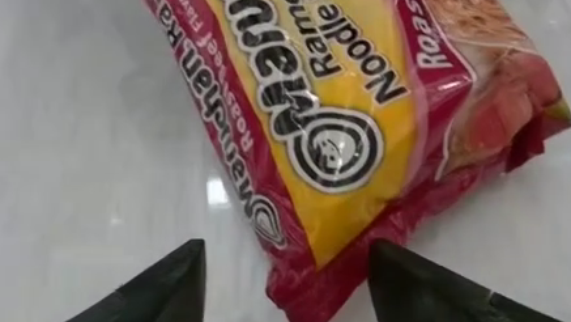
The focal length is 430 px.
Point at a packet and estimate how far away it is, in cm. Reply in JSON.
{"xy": [376, 93], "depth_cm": 10.5}
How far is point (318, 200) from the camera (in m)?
0.098
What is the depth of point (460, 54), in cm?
11.2
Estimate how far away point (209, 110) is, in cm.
12.0
